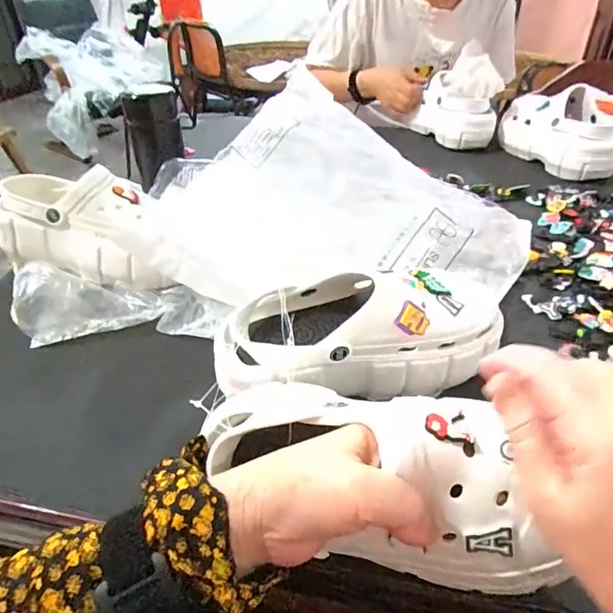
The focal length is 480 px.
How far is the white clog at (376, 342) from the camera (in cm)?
41.3
